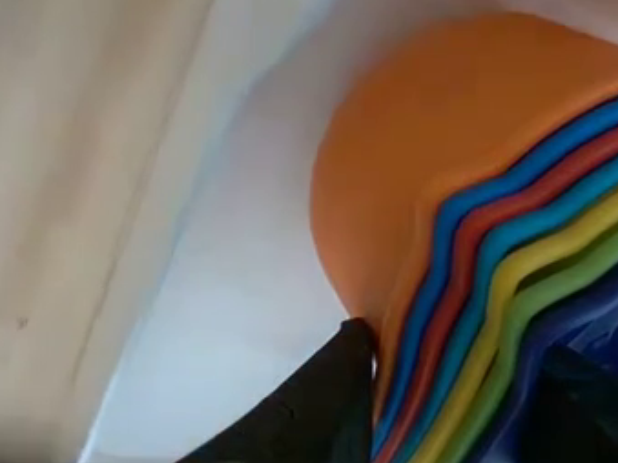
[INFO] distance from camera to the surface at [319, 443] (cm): 6.2
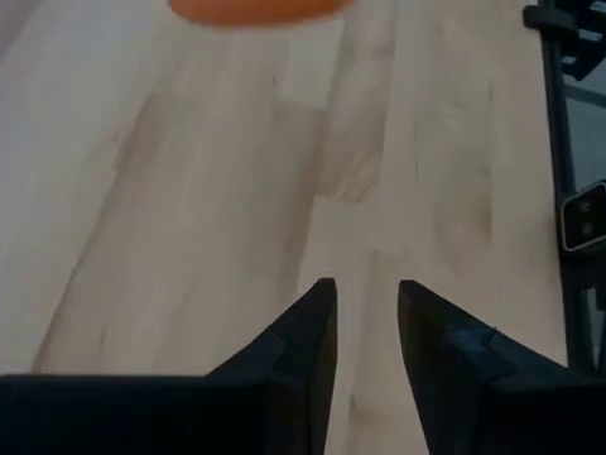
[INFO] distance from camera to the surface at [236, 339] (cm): 25.9
